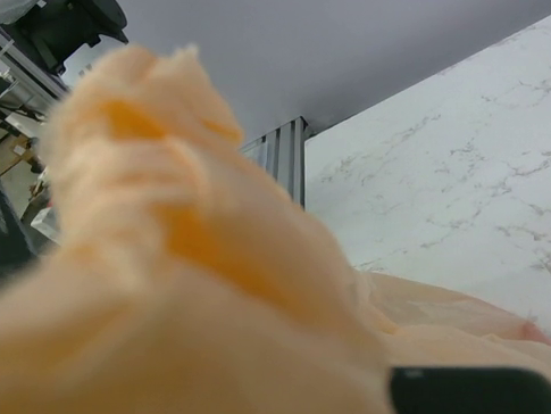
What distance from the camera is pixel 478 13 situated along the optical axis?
62.0 cm

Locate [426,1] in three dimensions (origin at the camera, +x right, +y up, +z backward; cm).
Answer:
(20.6, 28.0, -61.4)

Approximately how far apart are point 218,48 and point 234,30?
3.8 cm

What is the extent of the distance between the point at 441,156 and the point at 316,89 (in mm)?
276

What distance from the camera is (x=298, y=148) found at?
2.278 ft

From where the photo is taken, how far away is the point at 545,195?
403 millimetres

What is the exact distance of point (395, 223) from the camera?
0.49 metres

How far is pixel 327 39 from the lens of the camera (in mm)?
659

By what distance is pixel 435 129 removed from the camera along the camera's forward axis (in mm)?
542

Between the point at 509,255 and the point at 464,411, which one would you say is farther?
the point at 509,255

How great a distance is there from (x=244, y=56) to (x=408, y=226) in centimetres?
37.7

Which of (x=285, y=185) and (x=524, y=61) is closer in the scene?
(x=524, y=61)

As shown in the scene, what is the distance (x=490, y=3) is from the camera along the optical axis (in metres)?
0.61

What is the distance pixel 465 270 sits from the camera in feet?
1.32

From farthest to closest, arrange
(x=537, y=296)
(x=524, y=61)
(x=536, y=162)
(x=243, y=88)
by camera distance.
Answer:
(x=243, y=88), (x=524, y=61), (x=536, y=162), (x=537, y=296)

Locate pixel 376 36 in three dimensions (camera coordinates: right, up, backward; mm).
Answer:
(147, 247, -653)

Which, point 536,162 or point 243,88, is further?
point 243,88

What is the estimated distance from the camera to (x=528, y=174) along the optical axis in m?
0.43

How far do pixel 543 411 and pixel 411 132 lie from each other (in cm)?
56.4

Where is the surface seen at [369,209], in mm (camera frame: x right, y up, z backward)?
(110, -4, -522)

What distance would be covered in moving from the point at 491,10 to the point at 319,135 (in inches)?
11.34

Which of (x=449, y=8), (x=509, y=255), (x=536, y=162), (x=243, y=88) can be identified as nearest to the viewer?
(x=509, y=255)

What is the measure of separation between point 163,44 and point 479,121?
1.509 ft
